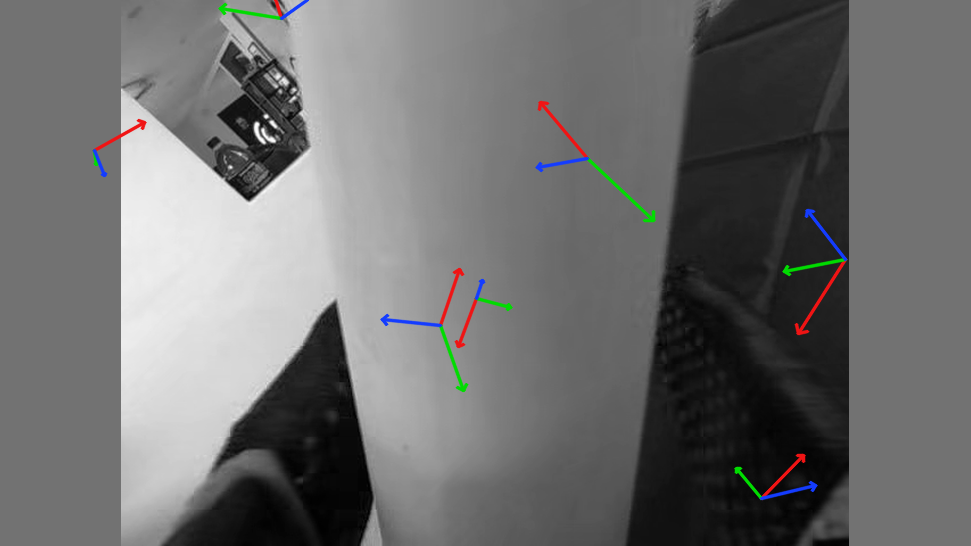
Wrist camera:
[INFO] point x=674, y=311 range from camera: 8 cm
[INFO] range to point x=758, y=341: 6 cm
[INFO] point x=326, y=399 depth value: 6 cm
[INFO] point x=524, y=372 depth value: 5 cm
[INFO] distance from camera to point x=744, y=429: 6 cm
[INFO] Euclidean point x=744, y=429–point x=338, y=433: 5 cm
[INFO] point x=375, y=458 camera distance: 6 cm
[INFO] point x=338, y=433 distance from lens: 6 cm
